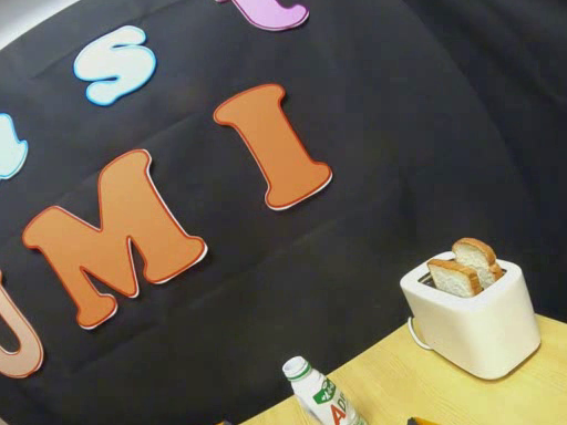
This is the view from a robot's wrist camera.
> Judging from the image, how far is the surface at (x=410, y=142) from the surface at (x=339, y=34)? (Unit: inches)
Approximately 15 inches.
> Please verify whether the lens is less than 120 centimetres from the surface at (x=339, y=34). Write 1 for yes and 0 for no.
1
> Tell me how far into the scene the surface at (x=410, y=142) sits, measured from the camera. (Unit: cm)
Approximately 83 centimetres.
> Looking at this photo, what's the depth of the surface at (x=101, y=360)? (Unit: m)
Approximately 0.70 metres.
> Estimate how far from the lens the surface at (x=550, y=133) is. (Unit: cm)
Approximately 71 centimetres.
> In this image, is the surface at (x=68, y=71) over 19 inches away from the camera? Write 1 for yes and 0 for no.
1
